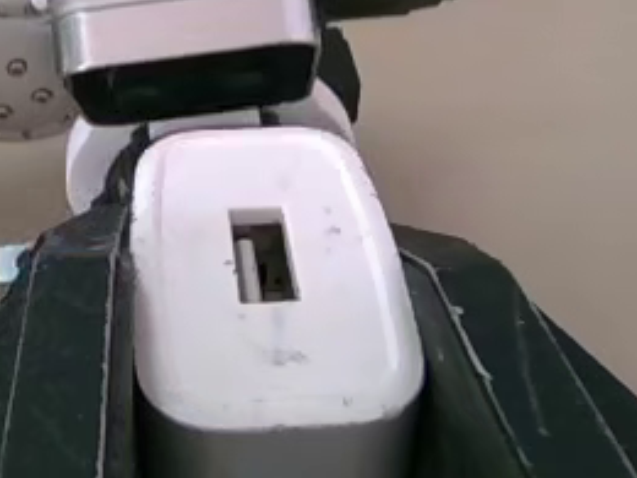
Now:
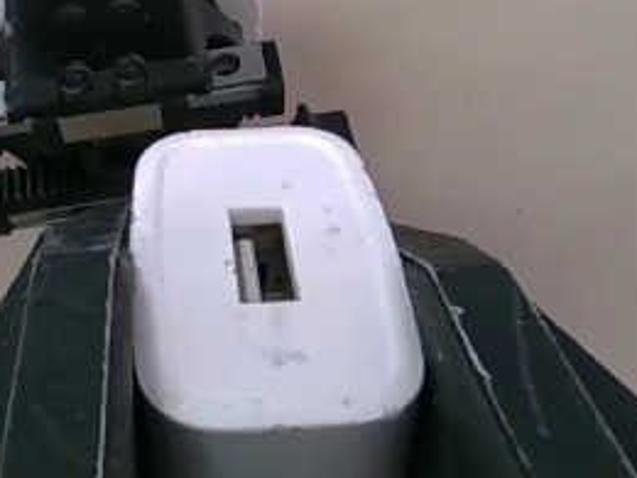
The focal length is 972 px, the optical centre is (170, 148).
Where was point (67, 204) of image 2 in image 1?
hidden
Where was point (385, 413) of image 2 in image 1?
on the gripper
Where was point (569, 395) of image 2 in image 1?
on the gripper
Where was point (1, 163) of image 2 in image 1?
hidden
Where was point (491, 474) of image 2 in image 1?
on the gripper
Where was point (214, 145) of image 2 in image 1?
on the gripper
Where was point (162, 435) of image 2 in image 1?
on the gripper
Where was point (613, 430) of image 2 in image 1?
on the gripper
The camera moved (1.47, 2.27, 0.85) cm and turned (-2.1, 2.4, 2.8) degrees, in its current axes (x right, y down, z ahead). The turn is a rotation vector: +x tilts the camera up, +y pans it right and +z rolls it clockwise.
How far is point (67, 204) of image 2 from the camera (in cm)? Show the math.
Same point in image 1: hidden, so can't triangulate
Depth by eye ≈ 19.3 cm
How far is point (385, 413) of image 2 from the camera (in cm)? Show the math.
Same point in image 1: it moves with the camera, so can't triangulate
Depth by eye ≈ 6.9 cm
